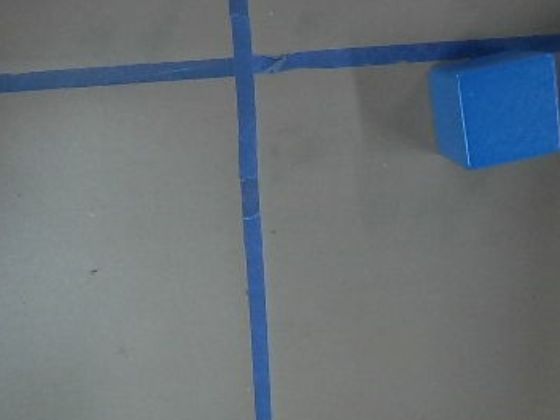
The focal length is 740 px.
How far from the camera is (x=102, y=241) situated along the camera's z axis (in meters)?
0.419

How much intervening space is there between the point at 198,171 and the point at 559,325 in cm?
23.8

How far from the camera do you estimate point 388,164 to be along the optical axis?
42.4 cm

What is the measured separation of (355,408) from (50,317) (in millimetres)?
194

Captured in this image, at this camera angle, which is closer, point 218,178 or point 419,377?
point 218,178

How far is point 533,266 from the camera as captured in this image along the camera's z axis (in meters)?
0.446

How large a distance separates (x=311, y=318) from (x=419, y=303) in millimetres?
65

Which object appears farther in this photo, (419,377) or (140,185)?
(419,377)

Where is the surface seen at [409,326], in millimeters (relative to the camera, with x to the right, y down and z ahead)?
(78, 71, 448)

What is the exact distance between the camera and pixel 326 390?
1.485ft

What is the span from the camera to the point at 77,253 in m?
0.419

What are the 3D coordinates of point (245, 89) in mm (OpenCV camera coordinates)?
(-19, -65, 407)

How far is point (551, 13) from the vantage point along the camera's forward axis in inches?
16.28

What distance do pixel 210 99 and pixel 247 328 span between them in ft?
0.447

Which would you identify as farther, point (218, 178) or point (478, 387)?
point (478, 387)

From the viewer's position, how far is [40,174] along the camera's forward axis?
40.7 centimetres

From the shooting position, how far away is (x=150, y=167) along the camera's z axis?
41.2 cm

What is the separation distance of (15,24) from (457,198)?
0.261 metres

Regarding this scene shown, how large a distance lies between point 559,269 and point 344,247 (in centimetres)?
13.0

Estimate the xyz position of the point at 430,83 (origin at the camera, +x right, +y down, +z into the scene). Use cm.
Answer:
(8.1, -6.8, 41.1)

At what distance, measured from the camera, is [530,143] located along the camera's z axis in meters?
0.376
